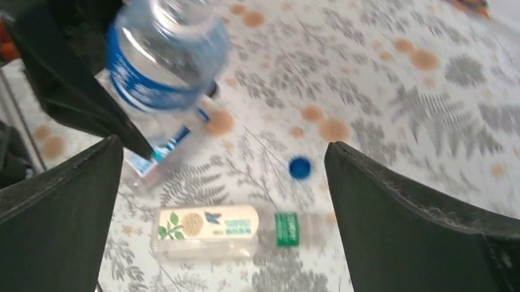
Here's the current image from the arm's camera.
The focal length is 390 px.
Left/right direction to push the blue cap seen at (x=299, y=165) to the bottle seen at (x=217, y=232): left.
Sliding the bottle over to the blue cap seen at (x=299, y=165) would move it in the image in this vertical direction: up.
